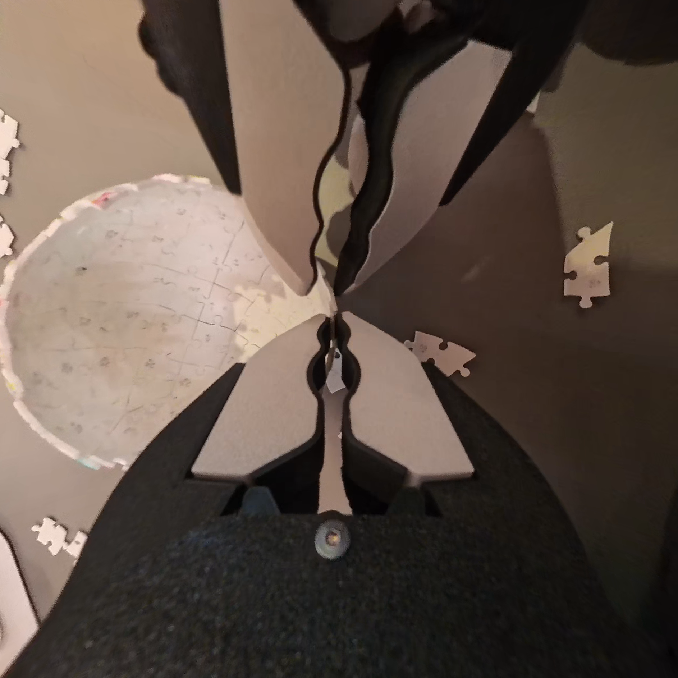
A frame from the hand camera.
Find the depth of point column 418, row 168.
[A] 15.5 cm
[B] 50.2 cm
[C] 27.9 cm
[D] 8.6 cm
[D]
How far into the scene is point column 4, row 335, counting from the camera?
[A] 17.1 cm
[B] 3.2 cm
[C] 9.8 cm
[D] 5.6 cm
[C]
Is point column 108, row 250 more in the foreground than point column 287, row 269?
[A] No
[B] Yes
[A]
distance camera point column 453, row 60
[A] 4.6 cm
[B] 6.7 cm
[B]
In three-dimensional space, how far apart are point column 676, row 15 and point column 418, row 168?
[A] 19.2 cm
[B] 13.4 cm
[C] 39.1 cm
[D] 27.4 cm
[A]
